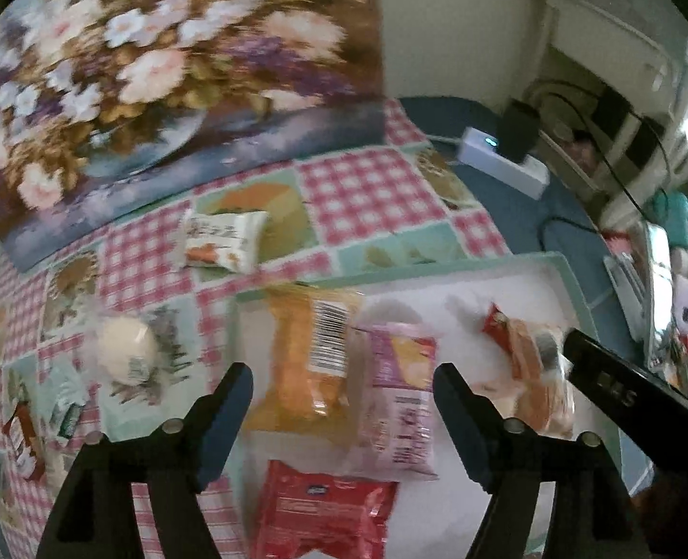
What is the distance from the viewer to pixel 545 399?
151 mm

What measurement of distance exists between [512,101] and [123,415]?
0.50 meters

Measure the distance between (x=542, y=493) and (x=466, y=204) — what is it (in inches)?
11.21

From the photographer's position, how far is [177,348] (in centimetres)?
20.9

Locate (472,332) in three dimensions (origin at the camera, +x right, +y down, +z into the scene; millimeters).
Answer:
(102, 42, 214)

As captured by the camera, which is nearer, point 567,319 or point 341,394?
point 341,394

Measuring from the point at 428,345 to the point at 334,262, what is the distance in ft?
0.35

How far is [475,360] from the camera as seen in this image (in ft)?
0.67

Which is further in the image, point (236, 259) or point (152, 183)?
point (152, 183)

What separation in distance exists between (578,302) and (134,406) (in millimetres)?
397

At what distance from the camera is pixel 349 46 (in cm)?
23.5

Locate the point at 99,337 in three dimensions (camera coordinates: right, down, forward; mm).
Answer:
(-194, 44, 170)

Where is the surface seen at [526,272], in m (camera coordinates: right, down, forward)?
(0.170, -0.008, 0.236)

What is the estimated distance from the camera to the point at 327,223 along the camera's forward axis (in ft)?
0.88

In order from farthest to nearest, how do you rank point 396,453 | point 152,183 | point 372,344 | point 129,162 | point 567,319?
point 152,183 → point 129,162 → point 567,319 → point 372,344 → point 396,453

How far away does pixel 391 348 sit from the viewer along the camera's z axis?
0.17 m

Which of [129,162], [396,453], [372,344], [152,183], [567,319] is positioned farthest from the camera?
[152,183]

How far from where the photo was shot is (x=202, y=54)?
19.8cm

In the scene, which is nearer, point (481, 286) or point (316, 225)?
point (481, 286)

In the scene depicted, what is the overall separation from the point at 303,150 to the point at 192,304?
0.21m

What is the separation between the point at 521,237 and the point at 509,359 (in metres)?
0.14

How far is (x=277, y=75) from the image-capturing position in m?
0.24

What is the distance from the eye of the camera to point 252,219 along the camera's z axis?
10.02 inches
